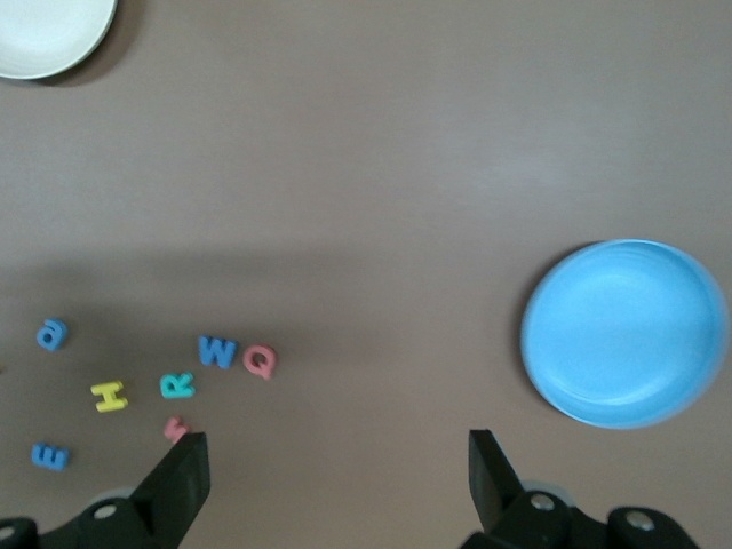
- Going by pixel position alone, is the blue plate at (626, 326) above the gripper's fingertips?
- Yes.
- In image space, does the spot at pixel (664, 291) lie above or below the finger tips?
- In the picture, the spot at pixel (664, 291) is above the finger tips.
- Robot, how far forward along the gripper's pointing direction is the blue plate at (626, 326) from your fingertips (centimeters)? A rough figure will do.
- Roughly 30 cm.
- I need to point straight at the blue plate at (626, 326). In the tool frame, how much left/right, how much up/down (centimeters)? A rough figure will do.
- Move 29 cm right and 3 cm down.
